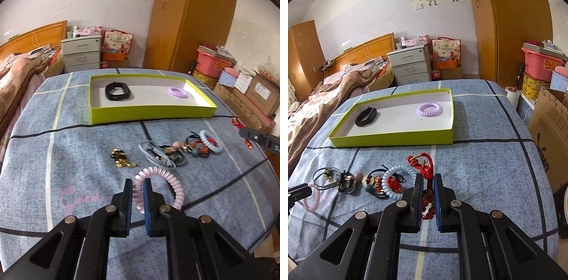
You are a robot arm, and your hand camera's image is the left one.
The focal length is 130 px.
<question>Any idea how far the yellow-green tray at (x=149, y=113) is from the gold clasp at (x=121, y=161), in cm?</question>
<answer>10.4 centimetres.</answer>
<question>How far away from the viewer does the gold clasp at (x=121, y=161) sit, in cm?</question>
<answer>17.0 centimetres.</answer>
<question>What is the distance between the camera and the spot at pixel (x=123, y=137), in cm?</question>
<answer>20.5 centimetres.</answer>
<question>How far away from the viewer does the spot at pixel (x=136, y=248) sit, in cm?</question>
<answer>10.2 centimetres.</answer>
<question>What depth does the camera see the yellow-green tray at (x=149, y=113) at, in cm?</question>
<answer>23.0 centimetres.</answer>
<question>I need to know if the spot at pixel (x=113, y=101) is closer than 10 centimetres to the camera. Reply YES or NO.</question>
<answer>NO.</answer>
